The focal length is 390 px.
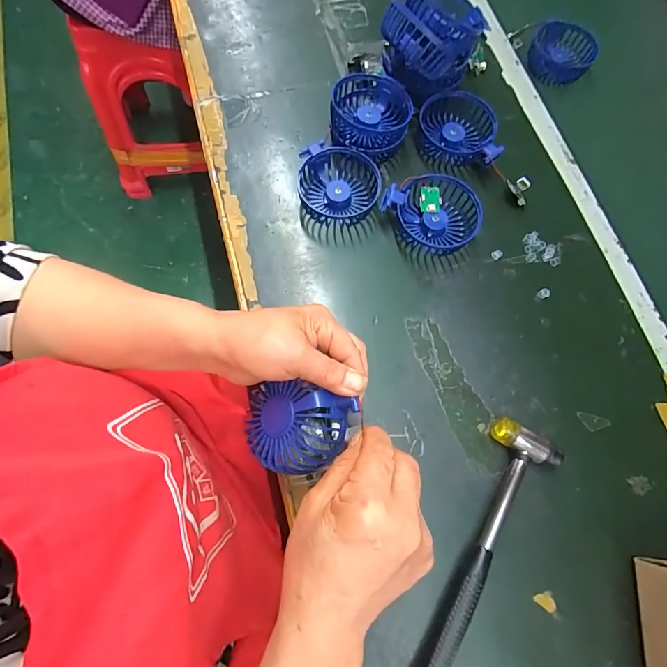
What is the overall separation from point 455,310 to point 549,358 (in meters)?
0.105

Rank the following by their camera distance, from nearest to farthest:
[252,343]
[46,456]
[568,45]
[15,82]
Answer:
[46,456]
[252,343]
[568,45]
[15,82]

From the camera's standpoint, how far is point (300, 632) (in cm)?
21.7

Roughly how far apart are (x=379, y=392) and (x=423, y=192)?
22.3 cm

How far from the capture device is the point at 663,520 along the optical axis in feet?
1.171

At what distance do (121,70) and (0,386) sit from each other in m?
0.953

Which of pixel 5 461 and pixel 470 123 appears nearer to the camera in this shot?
pixel 5 461

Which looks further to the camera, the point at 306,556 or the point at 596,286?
the point at 596,286

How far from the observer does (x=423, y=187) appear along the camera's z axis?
0.430m

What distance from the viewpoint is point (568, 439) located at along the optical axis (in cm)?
37.8

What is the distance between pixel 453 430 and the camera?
0.379 meters

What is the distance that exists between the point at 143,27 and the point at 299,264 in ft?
2.367

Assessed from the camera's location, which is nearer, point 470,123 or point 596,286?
point 596,286

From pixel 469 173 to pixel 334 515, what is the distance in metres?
0.402

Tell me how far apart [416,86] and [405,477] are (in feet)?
1.416

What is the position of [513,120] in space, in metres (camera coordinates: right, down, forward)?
(0.221, -0.261, 0.483)

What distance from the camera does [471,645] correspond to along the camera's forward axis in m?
0.328

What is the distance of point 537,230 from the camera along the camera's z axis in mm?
441

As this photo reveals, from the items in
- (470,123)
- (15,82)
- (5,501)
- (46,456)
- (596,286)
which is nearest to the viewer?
(5,501)

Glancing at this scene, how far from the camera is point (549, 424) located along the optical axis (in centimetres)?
38.3

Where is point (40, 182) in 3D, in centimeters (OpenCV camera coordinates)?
(-89.0, -45.8, 119.5)

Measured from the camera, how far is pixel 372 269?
42.6 centimetres

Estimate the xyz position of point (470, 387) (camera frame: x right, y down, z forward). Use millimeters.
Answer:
(136, 54, 391)
